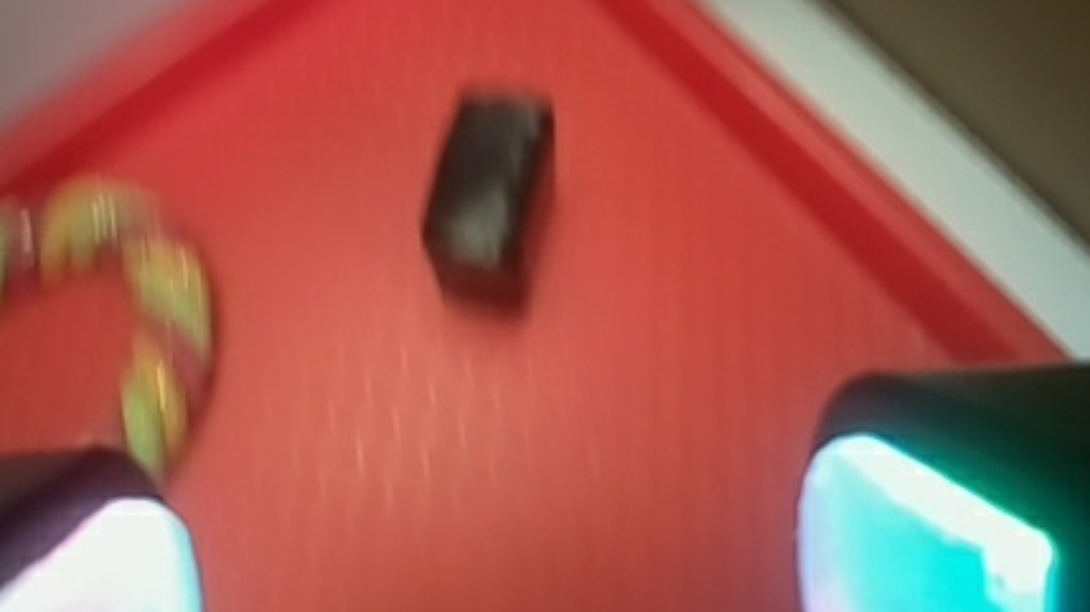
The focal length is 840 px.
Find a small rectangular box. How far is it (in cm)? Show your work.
Position in the image: (494, 171)
Endpoints: (436, 180), (545, 207)
Size in pixels = √((545 − 436)² + (207 − 180)²) = 112 px
Physical size ≈ 2.6 cm
Distance from the camera = focal length × physical size / size in pixels = 840 × 2.6 / 112 = 19.5 cm
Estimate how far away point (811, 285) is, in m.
0.233
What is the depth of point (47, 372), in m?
0.218
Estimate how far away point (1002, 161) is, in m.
0.251
